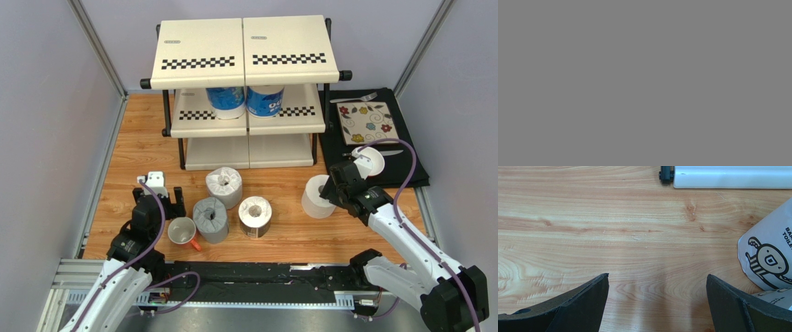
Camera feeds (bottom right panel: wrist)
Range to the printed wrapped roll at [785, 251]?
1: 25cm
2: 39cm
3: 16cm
3
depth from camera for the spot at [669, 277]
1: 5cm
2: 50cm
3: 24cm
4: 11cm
3
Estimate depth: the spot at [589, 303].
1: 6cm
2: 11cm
2
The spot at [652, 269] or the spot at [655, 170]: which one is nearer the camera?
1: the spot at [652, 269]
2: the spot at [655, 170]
1
